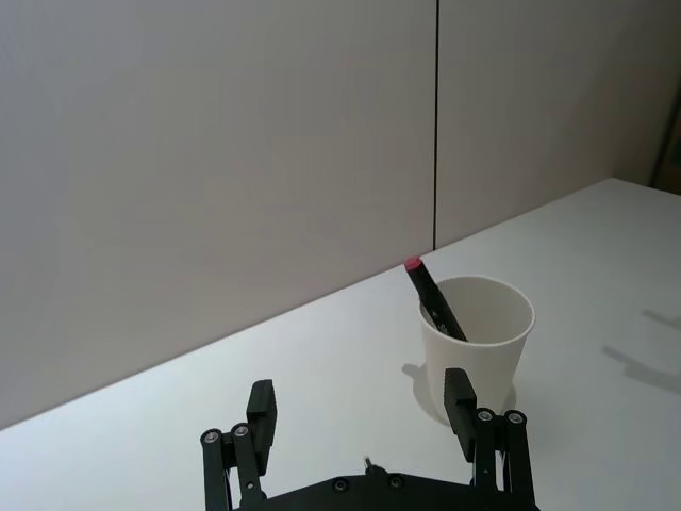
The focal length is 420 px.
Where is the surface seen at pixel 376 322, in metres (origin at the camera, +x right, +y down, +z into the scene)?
(0.040, 0.086, 0.494)

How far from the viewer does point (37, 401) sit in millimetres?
409

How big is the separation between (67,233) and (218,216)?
0.134 m

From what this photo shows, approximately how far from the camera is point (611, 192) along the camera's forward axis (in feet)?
2.377

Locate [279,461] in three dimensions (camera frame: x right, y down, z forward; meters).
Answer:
(-0.052, 0.177, 0.347)

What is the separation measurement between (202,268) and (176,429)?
0.159 meters

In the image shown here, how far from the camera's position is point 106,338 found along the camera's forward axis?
16.72 inches

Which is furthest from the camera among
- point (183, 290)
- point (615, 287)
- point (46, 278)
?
point (615, 287)

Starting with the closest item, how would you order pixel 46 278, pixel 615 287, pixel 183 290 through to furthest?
pixel 46 278 < pixel 183 290 < pixel 615 287

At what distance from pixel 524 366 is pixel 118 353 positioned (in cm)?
41.6

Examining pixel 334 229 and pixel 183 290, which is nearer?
pixel 183 290

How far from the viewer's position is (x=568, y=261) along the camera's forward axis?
560 mm

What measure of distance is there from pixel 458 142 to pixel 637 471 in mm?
399

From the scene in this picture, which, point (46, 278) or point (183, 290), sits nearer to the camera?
point (46, 278)

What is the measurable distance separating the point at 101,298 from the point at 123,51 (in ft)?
0.746

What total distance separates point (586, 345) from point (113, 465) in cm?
46.2

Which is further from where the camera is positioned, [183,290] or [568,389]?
[183,290]

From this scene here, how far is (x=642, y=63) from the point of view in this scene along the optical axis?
67.2 centimetres

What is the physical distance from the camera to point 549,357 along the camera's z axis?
420 millimetres

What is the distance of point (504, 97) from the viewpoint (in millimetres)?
562

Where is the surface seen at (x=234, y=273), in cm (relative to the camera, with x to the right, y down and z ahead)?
(-12.1, 2.7, 47.0)

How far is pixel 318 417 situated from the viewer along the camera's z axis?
0.384 meters

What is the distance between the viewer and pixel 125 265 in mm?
405
